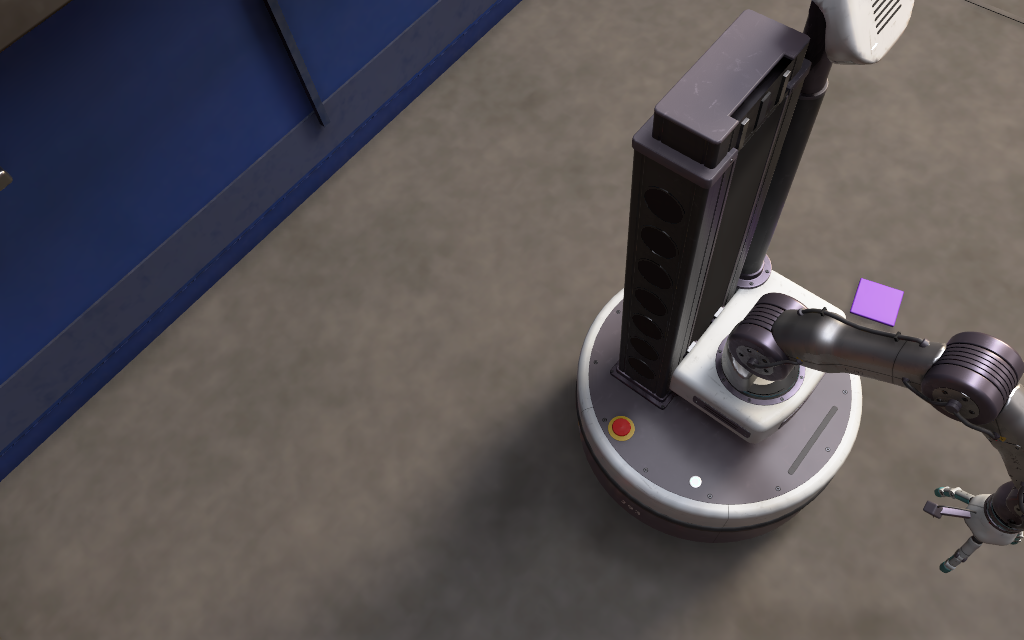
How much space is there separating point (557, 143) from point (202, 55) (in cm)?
88.0

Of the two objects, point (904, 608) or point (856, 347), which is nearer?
point (856, 347)

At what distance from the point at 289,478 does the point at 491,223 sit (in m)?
0.77

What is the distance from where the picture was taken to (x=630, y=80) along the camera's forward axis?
209.8cm

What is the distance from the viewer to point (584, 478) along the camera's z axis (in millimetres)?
1611

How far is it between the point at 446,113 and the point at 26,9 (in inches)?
46.62

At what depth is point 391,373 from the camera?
176.3 centimetres

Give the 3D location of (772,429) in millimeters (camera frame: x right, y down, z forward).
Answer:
(423, 178, 1262)

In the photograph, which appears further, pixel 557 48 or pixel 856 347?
pixel 557 48

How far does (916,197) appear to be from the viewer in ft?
6.05

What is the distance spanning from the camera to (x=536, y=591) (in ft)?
4.98

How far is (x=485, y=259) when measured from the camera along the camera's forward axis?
188.0 centimetres

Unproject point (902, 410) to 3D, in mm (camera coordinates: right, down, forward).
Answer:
(811, 188, 1613)

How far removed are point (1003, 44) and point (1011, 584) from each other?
1.40m

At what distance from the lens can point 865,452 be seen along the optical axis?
158.1cm

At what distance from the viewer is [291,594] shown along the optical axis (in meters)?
1.56

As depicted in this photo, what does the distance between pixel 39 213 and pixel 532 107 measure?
1193 millimetres

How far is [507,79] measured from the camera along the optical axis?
84.31 inches

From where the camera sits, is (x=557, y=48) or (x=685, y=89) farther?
(x=557, y=48)

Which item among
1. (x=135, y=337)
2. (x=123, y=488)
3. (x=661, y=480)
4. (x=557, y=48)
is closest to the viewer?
(x=661, y=480)

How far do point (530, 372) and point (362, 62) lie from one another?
0.87 metres

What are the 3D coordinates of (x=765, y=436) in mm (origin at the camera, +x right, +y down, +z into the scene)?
(418, 192, 1280)

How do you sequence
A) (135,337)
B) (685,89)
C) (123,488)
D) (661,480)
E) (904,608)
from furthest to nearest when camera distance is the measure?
(135,337) > (123,488) > (904,608) > (661,480) > (685,89)
